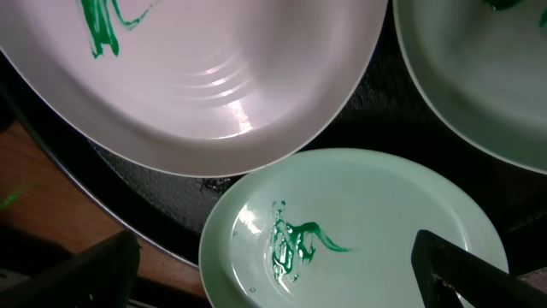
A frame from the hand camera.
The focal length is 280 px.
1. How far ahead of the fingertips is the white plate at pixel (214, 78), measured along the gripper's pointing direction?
8.5 cm
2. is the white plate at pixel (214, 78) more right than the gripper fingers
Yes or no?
no
